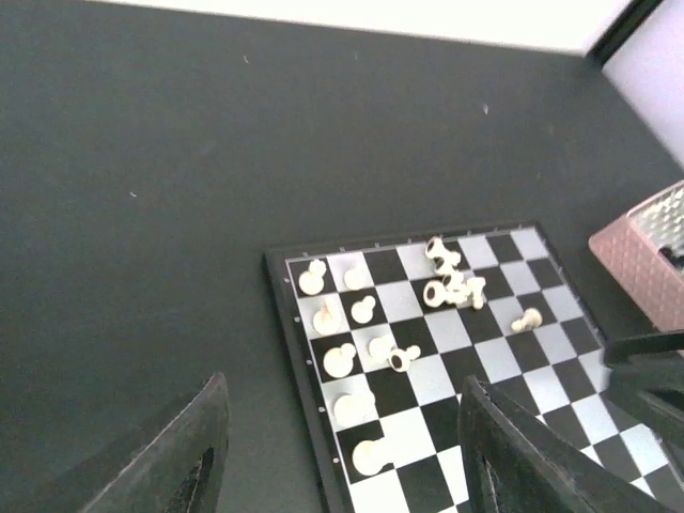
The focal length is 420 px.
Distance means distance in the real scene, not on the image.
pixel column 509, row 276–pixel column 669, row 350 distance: 15.6 cm.
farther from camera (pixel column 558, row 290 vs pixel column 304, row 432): Pixel column 558, row 290.
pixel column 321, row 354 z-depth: 28.7 cm.
